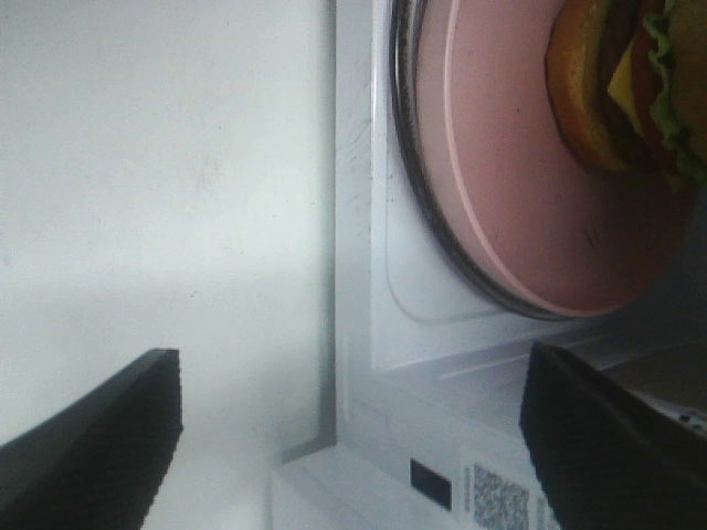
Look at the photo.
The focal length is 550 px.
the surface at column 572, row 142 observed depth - 297 millimetres
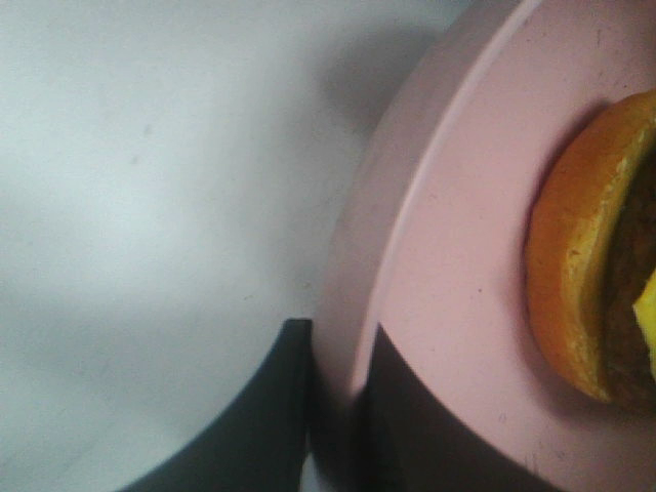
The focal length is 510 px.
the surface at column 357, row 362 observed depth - 89 millimetres
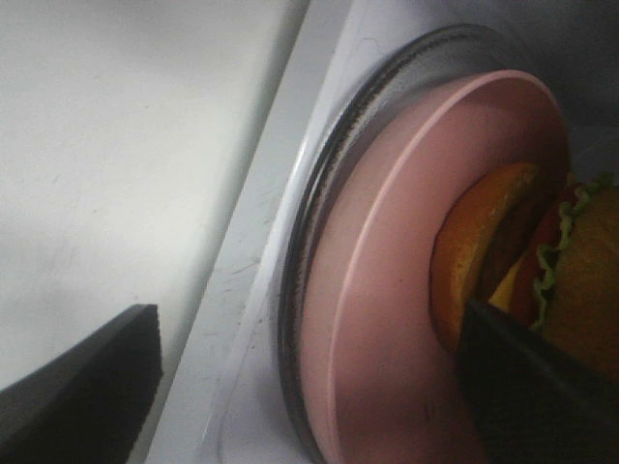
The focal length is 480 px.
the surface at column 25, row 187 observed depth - 166 millimetres
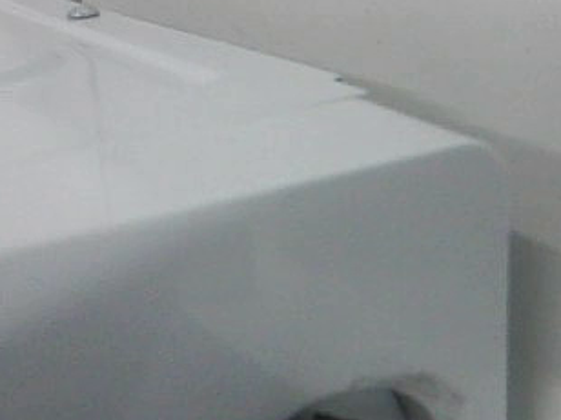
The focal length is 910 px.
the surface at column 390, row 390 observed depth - 115 millimetres
